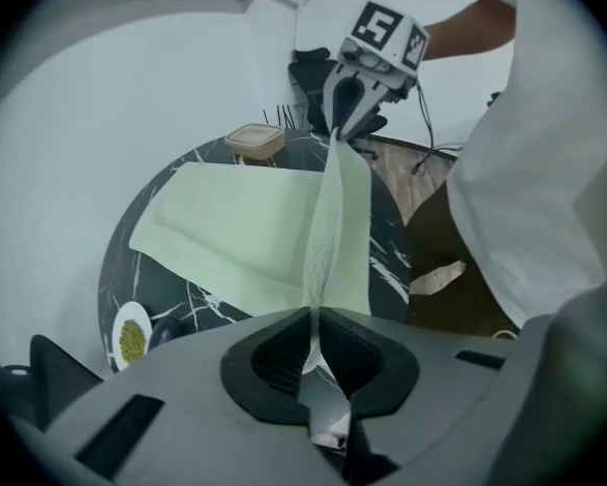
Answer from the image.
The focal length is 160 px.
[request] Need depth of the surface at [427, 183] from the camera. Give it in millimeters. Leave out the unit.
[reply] 1199
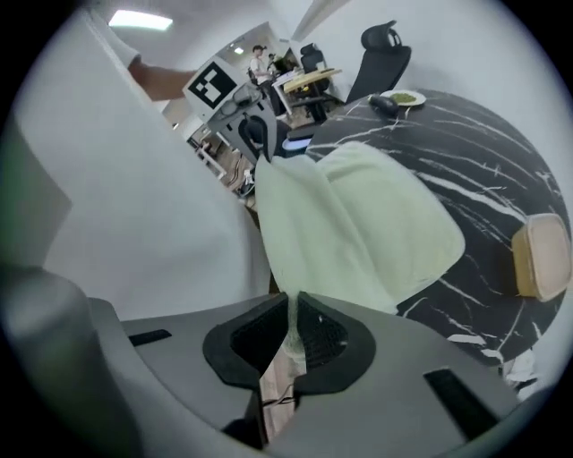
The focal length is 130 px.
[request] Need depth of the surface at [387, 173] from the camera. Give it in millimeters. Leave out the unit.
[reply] 201
